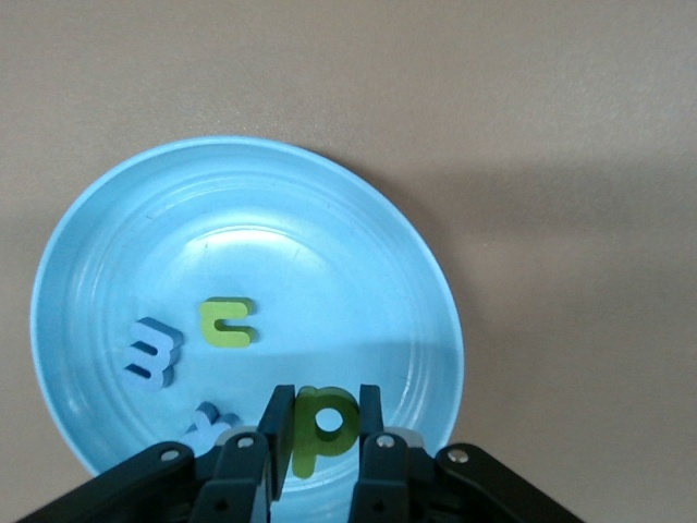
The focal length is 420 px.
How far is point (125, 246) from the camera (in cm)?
20.2
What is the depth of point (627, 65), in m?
0.17
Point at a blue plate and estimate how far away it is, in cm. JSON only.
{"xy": [197, 220], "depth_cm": 19.9}
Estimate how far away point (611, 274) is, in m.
0.19
